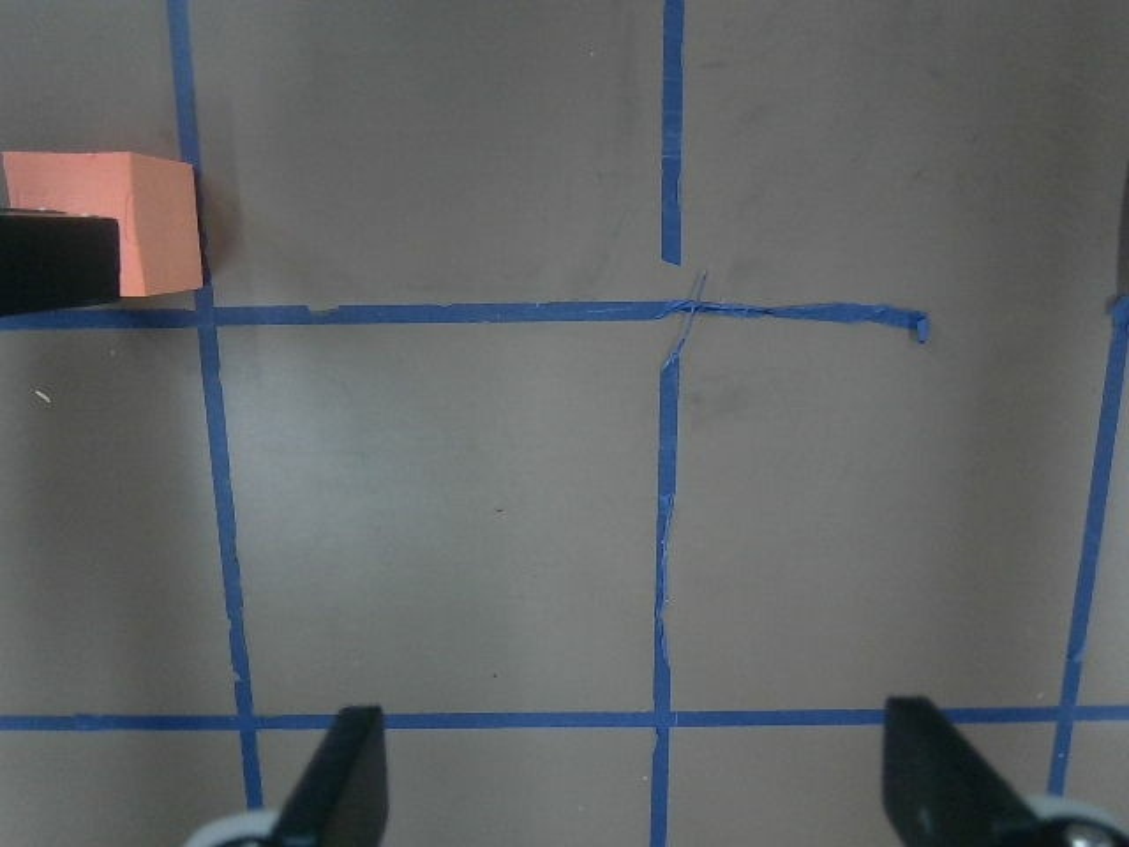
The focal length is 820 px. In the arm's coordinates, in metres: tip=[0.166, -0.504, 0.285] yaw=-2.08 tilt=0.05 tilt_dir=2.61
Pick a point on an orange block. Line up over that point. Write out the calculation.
Orange block: pixel (147, 193)
Going straight down, the gripper lands at: (594, 452)
Offset right in the picture: about -0.203 m
Offset up in the picture: about 0.135 m
Picture right, in the arm's axes = (cos(yaw), sin(yaw)) = (cos(-2.08), sin(-2.08)) = (-0.487, -0.873)
Picture up, in the arm's axes = (-sin(yaw), cos(yaw)) = (0.873, -0.487)
Move = offset right * picture right + offset up * picture up = -0.203 * (-0.487, -0.873) + 0.135 * (0.873, -0.487) = (0.217, 0.111) m
Goal = tip + move = (0.166, -0.504) + (0.217, 0.111) = (0.383, -0.393) m
Distance to move = sqrt(0.217^2 + 0.111^2) = 0.244 m
Already lined up (within 0.02 m)? 0.244 >= 0.02, so no
